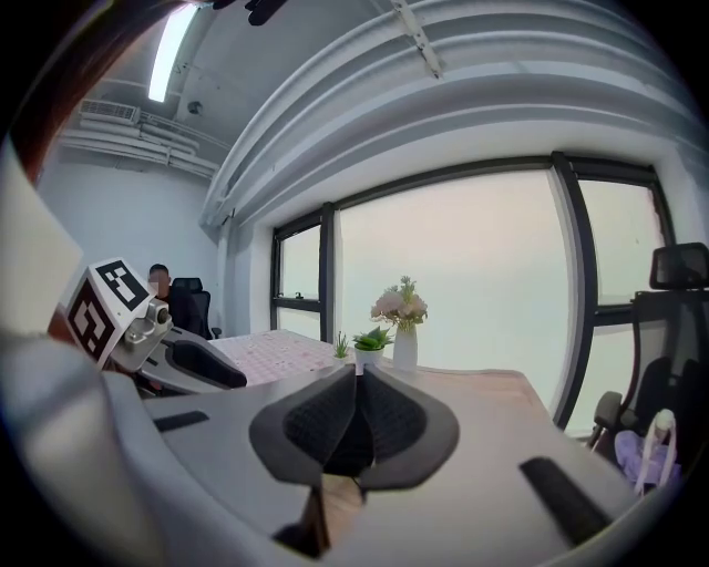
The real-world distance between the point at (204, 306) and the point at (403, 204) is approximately 2.3 m.
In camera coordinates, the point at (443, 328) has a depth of 0.9 m.
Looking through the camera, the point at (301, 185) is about 1.2 m away.
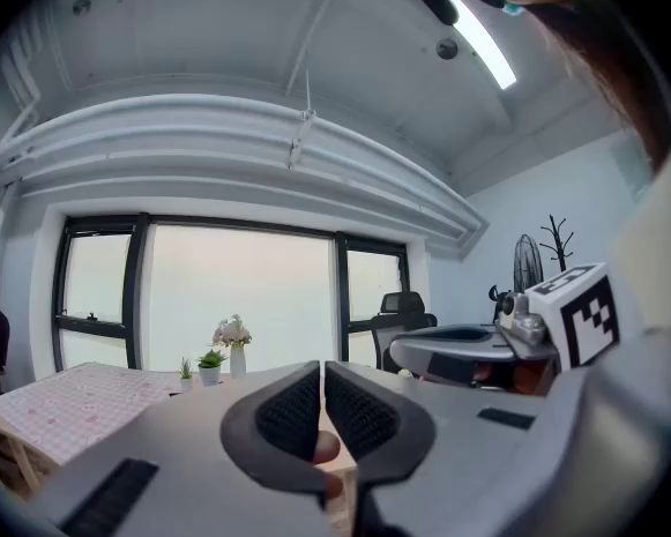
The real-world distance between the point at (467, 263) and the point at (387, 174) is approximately 2.0 m.
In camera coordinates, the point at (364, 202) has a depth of 1.6 m.
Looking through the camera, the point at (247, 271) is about 1.3 m away.
